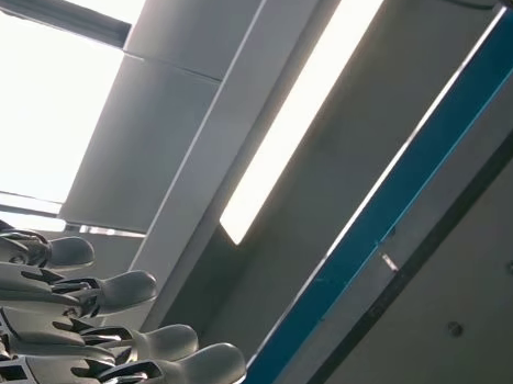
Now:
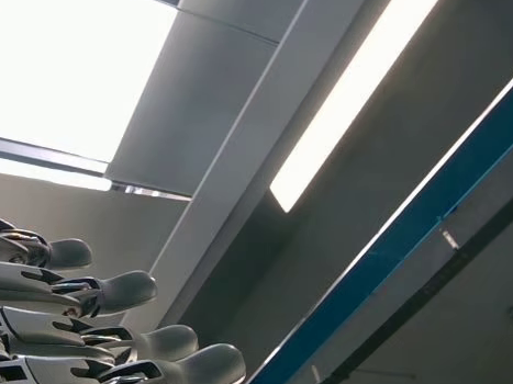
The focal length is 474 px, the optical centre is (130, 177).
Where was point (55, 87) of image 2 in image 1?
[5, 129]
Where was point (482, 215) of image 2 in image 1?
[416, 237]
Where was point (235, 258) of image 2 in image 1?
[193, 291]
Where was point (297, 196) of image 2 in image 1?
[245, 229]
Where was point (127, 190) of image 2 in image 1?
[82, 230]
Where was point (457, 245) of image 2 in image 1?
[396, 267]
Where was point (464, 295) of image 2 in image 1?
[408, 314]
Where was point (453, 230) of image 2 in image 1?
[391, 253]
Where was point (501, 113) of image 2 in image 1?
[422, 143]
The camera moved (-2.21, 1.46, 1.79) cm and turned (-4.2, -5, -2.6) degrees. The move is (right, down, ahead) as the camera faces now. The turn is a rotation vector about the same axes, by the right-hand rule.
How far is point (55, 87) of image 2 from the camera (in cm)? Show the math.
Match in image 1: (5, 129)
Lens distortion: small
With the camera's turn undone = (5, 129) rotated by (4.2, 5, 2.6) degrees = (50, 90)
Parallax in x = 50 − 55 = -5 px, too small to triangulate
Depth by eye ≈ 201.8 cm
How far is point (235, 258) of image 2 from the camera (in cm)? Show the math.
Match in image 1: (193, 291)
Lens distortion: small
With the camera's turn undone = (193, 291) rotated by (4.2, 5, 2.6) degrees = (230, 260)
Parallax in x = 230 − 235 = -5 px, too small to triangulate
Depth by eye ≈ 224.4 cm
